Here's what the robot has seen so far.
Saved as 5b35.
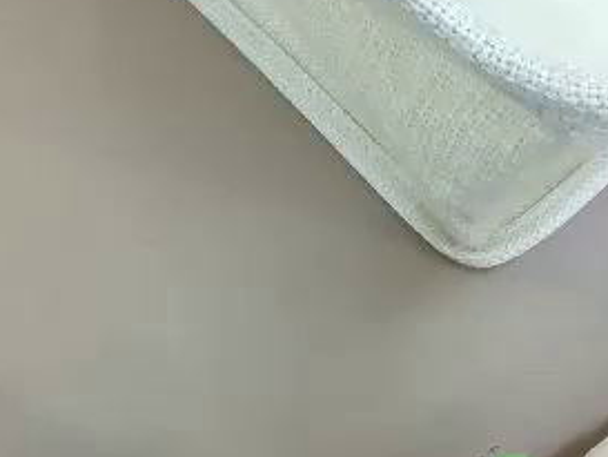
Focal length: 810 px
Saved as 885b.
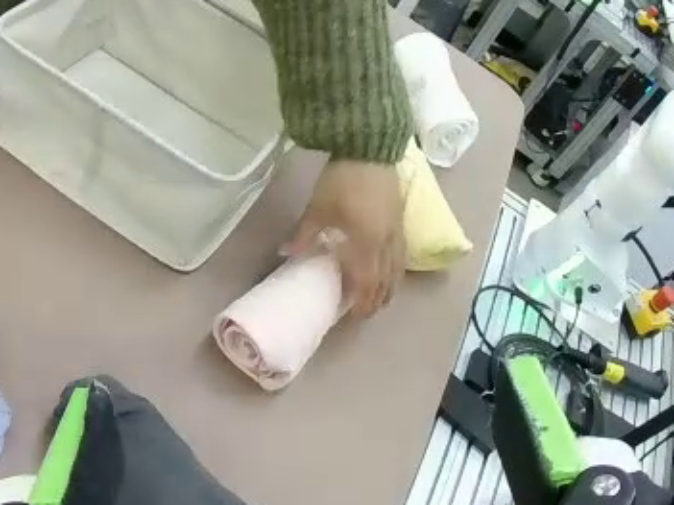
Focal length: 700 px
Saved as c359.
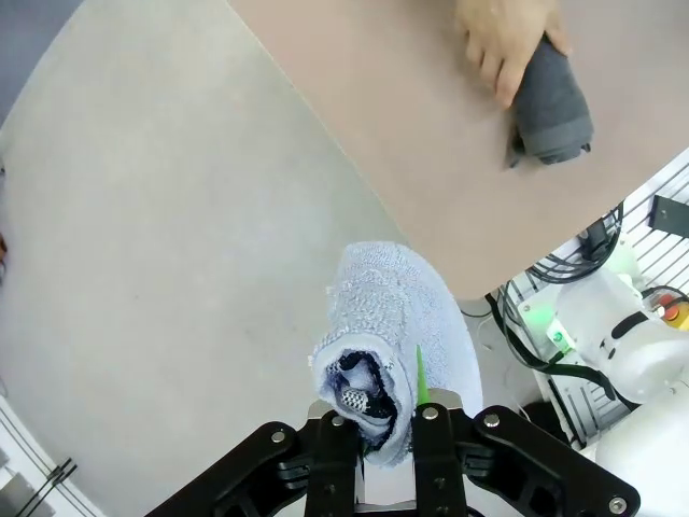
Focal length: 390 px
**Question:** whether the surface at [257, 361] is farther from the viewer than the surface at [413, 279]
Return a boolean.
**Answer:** True

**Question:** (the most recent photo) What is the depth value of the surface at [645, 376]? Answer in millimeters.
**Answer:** 361 millimetres

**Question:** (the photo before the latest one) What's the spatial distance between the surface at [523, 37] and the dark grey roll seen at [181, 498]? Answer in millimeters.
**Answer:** 3394 millimetres

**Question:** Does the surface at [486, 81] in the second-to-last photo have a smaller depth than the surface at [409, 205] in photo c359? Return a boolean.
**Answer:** False

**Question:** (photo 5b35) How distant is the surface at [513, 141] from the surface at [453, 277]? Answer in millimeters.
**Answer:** 114 millimetres

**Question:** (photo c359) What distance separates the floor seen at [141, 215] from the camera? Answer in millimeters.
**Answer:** 1466 millimetres

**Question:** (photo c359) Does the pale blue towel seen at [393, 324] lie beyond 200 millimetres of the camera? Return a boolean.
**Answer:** False

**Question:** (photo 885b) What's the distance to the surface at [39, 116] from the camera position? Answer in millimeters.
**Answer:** 598 millimetres

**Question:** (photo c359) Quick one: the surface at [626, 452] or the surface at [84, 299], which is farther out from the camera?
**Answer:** The surface at [84, 299]

